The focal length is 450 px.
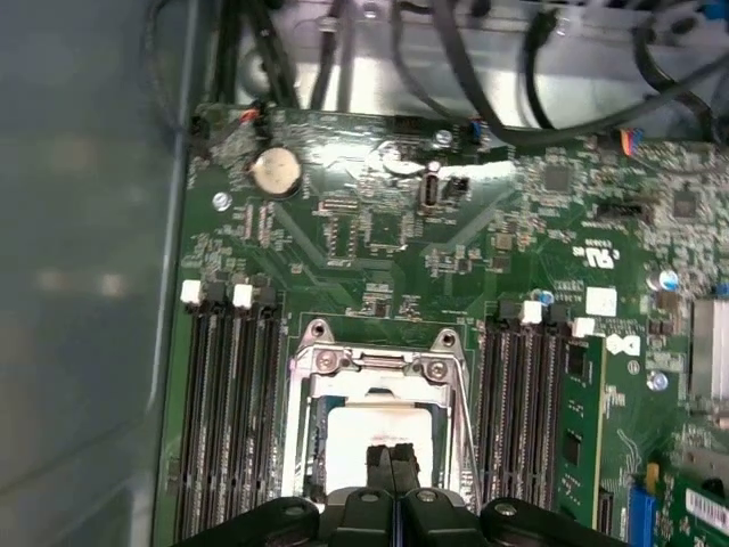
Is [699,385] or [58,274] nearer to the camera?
[58,274]

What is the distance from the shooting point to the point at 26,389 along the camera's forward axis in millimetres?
113

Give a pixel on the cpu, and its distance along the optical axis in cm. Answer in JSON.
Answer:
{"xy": [362, 427], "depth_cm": 18.5}

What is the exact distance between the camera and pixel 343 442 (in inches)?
7.27

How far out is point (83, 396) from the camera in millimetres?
138

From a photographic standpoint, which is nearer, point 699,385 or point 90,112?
point 90,112

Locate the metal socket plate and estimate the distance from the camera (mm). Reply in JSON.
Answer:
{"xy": [378, 362], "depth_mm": 190}

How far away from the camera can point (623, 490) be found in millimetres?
195

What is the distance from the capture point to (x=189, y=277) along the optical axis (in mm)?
195

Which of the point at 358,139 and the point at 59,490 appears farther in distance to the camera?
the point at 358,139

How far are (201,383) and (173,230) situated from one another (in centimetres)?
6.6

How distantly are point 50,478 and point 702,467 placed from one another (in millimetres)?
217

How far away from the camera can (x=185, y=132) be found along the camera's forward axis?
178 millimetres

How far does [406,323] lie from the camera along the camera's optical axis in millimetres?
196

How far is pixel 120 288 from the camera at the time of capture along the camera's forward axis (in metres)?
0.155

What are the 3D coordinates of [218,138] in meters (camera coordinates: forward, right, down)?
(0.183, -0.059, -0.057)

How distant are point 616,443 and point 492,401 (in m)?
0.059

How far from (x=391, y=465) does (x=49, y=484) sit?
3.86 inches

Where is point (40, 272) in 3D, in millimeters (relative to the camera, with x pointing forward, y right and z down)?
(115, -83, -2)
